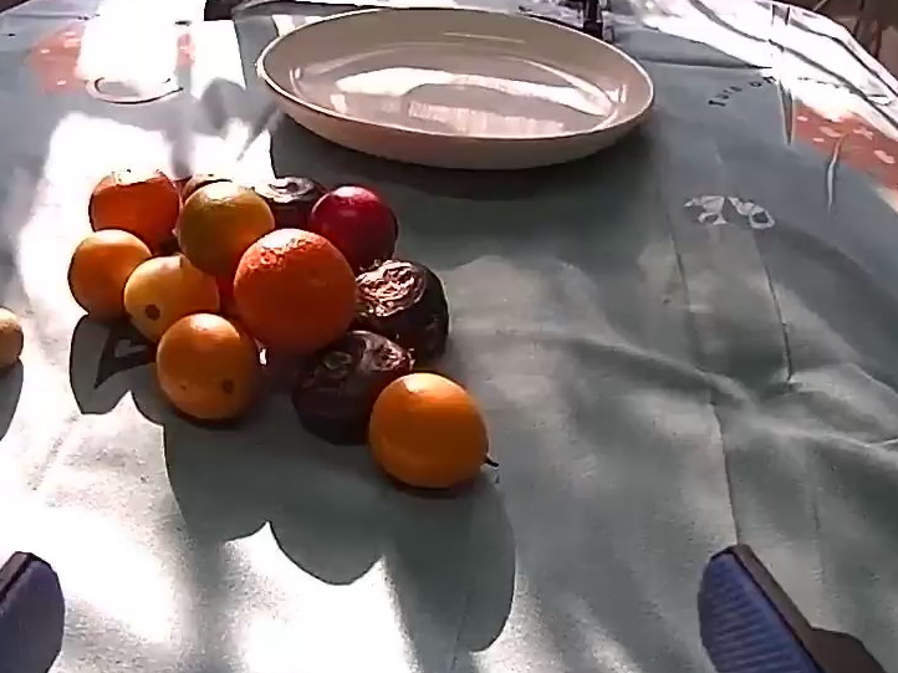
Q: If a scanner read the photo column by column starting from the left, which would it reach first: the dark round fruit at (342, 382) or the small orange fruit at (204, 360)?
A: the small orange fruit
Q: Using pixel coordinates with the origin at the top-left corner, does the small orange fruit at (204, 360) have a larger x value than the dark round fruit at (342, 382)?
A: no
